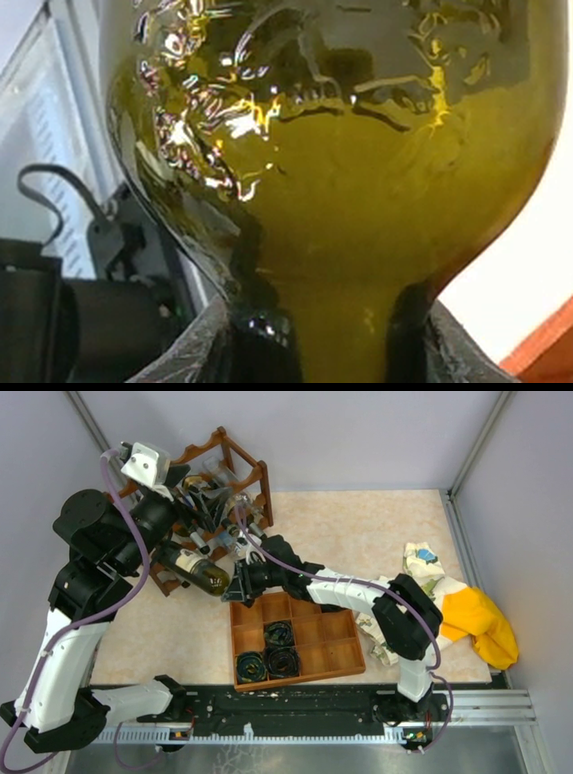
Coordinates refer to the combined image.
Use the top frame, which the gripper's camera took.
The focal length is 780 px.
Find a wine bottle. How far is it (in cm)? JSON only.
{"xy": [340, 34], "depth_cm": 9.6}
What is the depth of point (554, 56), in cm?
11.0
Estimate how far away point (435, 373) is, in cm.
10.8
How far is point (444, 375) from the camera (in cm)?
10.3
